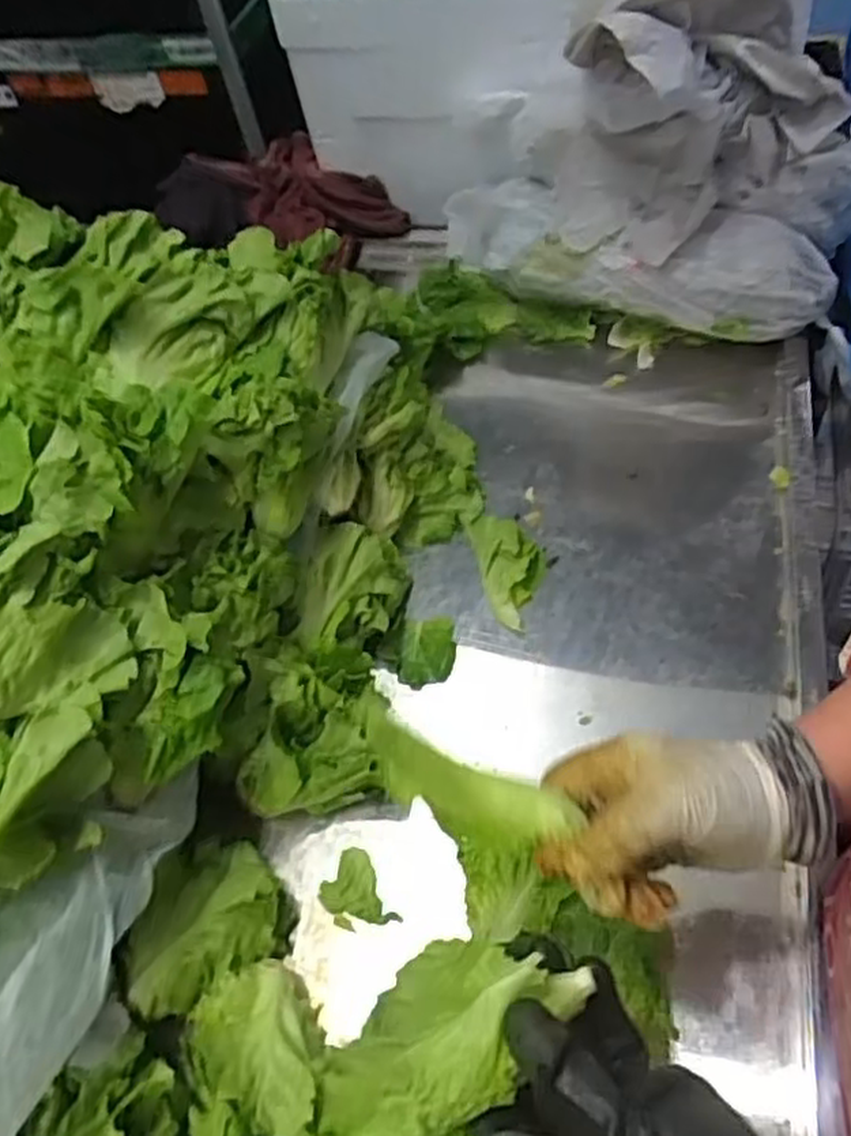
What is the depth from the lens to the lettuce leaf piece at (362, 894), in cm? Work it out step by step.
Edge pixels: (347, 848), (385, 925)
Real size parallel to the image plane ≈ 5.2 cm
Apparent size = √((385 − 347)² + (925 − 848)²) = 86 px
Focal length ≈ 840 px
Distance = focal length × real size / apparent size = 840 × 5.2 / 86 = 50.8 cm
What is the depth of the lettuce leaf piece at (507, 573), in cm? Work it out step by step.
Edge pixels: (481, 514), (521, 629)
Real size parallel to the image plane ≈ 9.4 cm
Apparent size = √((521 − 481)² + (629 − 514)²) = 122 px
Distance = focal length × real size / apparent size = 840 × 9.4 / 122 = 64.7 cm
